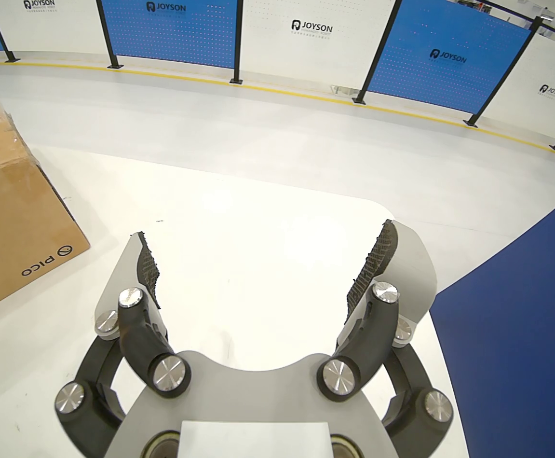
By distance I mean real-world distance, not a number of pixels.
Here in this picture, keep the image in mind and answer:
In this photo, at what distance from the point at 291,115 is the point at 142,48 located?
1801 millimetres

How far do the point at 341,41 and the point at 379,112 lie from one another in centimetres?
81.4

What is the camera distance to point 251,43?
86.05 inches

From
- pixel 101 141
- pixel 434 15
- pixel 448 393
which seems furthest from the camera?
pixel 434 15

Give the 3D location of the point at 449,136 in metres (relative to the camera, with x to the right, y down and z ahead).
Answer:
(1.781, -0.958, 2.407)

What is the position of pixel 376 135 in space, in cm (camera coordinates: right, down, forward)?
(87.6, -83.8, 210.7)

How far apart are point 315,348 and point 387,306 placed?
0.248m

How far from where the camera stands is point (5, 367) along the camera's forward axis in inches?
8.39

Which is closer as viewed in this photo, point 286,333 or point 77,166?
point 286,333

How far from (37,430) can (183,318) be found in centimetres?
16.8

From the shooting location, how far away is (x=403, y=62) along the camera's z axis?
231.3cm

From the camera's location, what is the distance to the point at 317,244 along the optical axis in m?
0.398

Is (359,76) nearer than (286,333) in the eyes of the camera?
No

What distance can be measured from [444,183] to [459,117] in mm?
1645

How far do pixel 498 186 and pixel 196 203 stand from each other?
2.545m

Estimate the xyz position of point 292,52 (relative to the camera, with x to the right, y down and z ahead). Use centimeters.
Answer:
(13.6, -180.0, 225.4)

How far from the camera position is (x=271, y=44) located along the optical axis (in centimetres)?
220.0

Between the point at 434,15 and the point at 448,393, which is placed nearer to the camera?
the point at 448,393

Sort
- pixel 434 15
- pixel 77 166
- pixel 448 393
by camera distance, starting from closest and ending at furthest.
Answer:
pixel 448 393 < pixel 77 166 < pixel 434 15

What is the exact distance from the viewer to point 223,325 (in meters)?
0.292

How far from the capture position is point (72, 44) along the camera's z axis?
2186mm

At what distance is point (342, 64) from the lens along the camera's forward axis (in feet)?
7.656

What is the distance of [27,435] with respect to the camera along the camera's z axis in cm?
18.6
